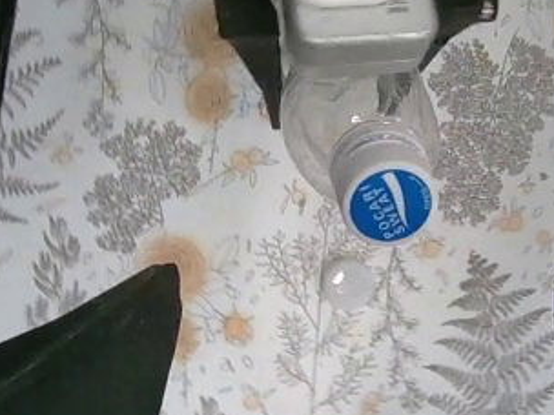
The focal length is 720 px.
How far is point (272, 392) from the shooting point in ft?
1.507

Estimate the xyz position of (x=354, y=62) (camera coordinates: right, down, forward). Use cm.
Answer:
(2.3, -4.2, 20.5)

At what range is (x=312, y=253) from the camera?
455mm

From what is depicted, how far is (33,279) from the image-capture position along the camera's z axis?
0.443 meters

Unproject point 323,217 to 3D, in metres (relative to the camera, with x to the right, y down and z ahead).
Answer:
(0.030, 0.006, 0.454)

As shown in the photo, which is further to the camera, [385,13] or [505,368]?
[505,368]

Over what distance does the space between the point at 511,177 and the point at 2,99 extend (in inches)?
12.46

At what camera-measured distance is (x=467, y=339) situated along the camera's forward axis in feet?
1.534

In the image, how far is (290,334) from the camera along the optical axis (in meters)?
0.458

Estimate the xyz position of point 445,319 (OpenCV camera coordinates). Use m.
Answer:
(0.112, 0.074, 0.465)

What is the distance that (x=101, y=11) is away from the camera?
0.434 meters

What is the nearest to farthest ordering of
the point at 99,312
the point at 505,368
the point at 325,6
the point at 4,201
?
1. the point at 99,312
2. the point at 325,6
3. the point at 4,201
4. the point at 505,368

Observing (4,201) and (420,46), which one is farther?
(4,201)

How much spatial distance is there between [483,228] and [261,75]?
21.9 centimetres

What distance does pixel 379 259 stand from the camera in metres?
0.458

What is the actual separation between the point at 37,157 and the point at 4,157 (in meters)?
0.018

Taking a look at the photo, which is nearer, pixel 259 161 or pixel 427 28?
pixel 427 28

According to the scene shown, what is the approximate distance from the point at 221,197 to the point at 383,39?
0.263 meters

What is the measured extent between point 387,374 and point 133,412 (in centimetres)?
35.8

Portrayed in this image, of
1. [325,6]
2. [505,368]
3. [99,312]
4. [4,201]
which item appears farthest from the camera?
[505,368]

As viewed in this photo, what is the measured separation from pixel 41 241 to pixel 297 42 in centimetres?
29.1

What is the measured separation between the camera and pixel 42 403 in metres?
0.095

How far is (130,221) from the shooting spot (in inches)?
17.50
